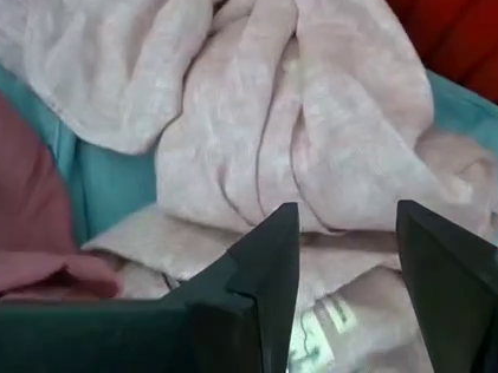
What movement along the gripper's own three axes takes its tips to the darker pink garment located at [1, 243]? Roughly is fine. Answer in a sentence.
Shift 6 inches to the left, 2 inches down and 2 inches forward.
